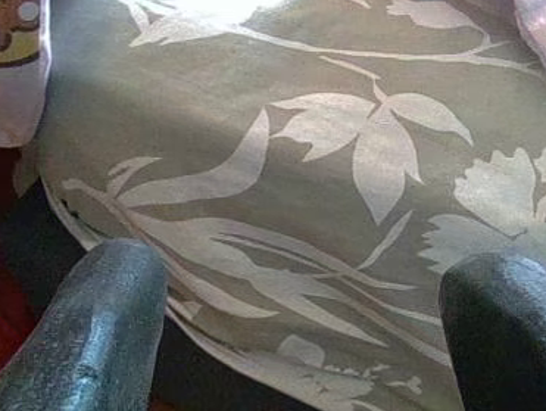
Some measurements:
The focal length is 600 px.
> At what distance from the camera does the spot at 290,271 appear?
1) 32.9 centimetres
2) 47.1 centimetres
1
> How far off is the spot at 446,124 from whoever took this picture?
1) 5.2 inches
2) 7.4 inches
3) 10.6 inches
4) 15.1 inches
3
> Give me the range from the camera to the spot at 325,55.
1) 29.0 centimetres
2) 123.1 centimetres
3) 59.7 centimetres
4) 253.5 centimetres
1
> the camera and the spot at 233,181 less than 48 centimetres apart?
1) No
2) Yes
2
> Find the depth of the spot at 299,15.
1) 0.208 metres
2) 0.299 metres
2
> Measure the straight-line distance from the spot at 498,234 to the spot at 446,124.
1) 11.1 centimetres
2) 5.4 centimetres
2
